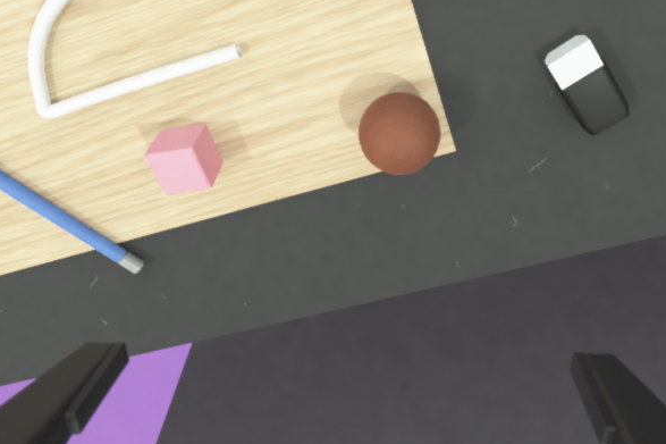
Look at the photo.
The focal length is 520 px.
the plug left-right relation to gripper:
right
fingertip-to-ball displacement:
1.1 centimetres right, then 0.1 centimetres up, then 15.0 centimetres forward
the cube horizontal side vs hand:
left
